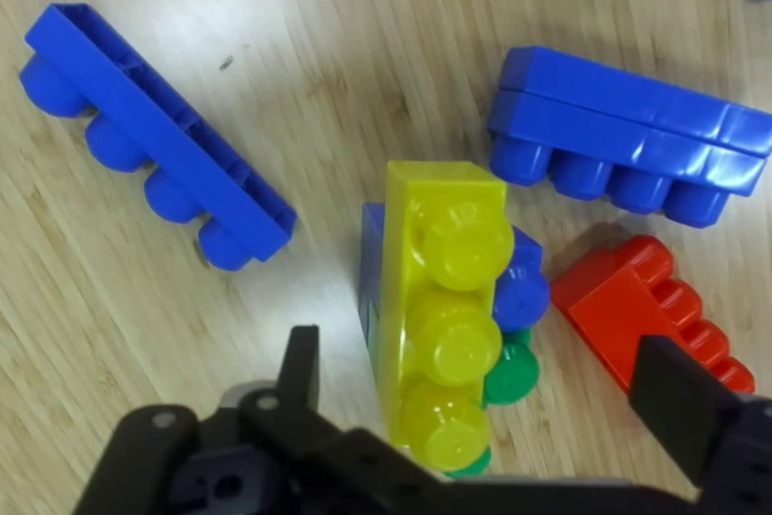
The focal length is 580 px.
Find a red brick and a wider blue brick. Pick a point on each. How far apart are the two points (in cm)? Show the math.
Red brick: at (620, 310), depth ≈ 28.8 cm
Wider blue brick: at (636, 140), depth ≈ 25.6 cm
Offset across the image ≈ 7.7 cm
Depth offset = 28.8 − 25.6 = 3.2 cm
Straight-line distance = √(offset across the image² + depth offset²) = √(7.7² + 3.2²) = 8.3 cm
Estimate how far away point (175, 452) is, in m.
0.099
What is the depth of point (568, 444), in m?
0.354
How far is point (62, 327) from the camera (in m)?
0.288
